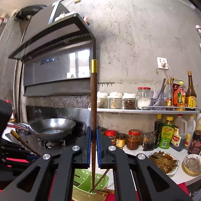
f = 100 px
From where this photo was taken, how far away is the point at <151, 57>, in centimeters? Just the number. 58
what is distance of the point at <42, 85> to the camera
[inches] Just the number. 31
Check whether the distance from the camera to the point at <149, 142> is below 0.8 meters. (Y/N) Y
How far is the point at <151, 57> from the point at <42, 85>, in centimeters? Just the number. 97
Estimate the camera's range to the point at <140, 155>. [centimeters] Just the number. 6
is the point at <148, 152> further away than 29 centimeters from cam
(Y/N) Y
